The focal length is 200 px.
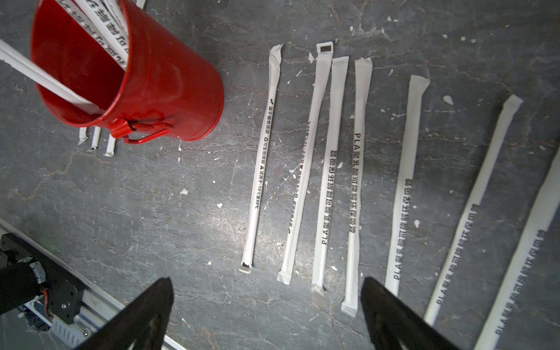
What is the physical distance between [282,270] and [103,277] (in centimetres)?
28.6

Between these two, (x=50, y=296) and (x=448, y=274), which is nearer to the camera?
(x=448, y=274)

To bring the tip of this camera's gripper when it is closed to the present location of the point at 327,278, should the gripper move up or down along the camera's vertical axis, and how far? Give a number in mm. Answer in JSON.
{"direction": "down", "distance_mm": 52}

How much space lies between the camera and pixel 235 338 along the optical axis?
24.6 centimetres

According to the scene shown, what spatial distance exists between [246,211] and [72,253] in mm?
315

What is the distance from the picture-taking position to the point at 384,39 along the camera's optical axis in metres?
0.179

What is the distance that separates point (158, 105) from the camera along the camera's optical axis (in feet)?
0.486

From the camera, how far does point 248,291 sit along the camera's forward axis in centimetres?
23.6

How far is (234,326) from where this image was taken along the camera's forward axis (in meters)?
0.245

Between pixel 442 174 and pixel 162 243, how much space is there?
1.064 feet

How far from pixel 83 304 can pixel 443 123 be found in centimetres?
53.8

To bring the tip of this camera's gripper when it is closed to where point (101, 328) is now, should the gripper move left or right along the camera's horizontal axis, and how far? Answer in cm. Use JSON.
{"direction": "left", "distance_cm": 5.6}

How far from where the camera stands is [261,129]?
0.213m

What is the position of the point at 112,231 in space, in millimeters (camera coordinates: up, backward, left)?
(-77, -289, 231)

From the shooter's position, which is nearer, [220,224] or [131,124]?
[131,124]

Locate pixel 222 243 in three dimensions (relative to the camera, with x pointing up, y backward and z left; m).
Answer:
(-0.078, -0.240, 0.058)

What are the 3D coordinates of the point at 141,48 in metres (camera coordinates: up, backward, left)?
(0.075, -0.123, 0.080)

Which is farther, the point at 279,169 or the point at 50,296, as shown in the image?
the point at 50,296

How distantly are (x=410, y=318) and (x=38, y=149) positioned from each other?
0.504m

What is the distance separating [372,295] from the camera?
0.085m

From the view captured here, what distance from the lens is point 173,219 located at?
0.258 metres

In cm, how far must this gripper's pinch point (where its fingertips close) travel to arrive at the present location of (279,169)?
13.2

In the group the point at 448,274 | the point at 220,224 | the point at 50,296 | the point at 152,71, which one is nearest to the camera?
the point at 152,71

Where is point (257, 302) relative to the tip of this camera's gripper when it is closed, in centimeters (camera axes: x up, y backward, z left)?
(-9.1, -13.9, 1.5)

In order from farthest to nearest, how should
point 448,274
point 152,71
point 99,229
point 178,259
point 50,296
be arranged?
point 50,296, point 99,229, point 178,259, point 448,274, point 152,71

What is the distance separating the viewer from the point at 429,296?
18.5 centimetres

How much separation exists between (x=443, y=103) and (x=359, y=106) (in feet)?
0.226
